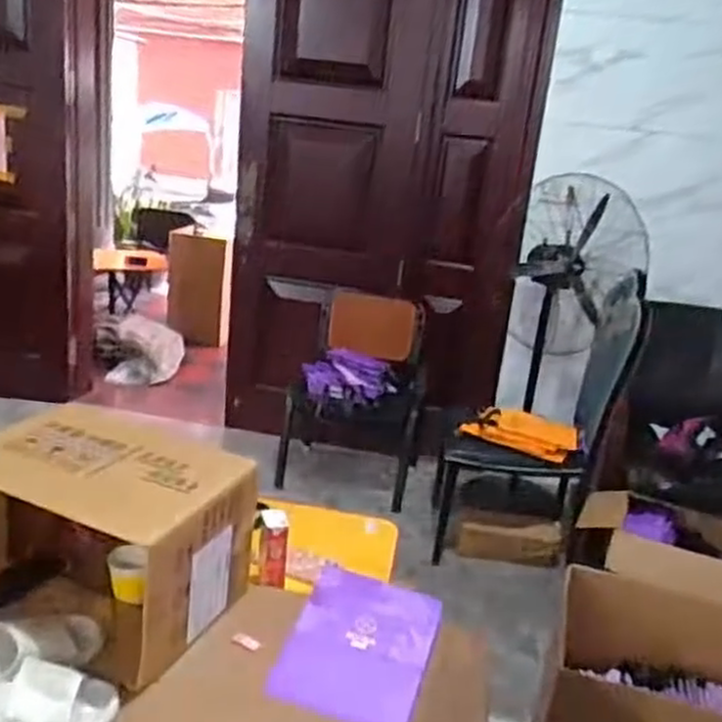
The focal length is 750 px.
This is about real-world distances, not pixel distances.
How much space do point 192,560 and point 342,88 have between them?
198.6 centimetres

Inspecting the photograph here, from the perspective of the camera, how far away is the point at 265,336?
8.968 ft

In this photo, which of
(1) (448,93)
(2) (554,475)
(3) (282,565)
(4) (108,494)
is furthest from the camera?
(1) (448,93)

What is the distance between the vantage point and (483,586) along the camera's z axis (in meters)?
2.11

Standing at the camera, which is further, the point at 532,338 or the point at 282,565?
the point at 532,338

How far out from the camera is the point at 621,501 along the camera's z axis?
207.8cm

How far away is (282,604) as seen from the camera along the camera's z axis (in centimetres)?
115.2

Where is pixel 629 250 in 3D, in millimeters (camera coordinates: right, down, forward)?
(809, -331, 2280)

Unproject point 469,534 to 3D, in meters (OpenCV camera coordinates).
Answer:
(0.323, 0.519, 2.249)

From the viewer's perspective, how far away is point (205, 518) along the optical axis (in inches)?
41.01

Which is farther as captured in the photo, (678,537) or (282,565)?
(678,537)

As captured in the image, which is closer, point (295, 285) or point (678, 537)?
point (678, 537)

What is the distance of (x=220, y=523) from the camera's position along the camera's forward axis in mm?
1066

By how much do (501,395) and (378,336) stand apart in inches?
18.32

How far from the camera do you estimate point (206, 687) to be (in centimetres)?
101.1

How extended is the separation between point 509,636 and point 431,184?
1.49 m

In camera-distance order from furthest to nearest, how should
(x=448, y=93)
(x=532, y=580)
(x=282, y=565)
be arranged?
(x=448, y=93), (x=532, y=580), (x=282, y=565)

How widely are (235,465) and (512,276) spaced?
63.82 inches

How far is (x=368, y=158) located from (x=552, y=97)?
64.2cm

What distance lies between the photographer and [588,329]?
2.37 m

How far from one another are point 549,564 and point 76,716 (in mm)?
1496

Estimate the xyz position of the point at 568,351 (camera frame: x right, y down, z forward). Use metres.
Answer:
(0.659, -0.029, 2.393)

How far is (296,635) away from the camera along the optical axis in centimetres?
108.7
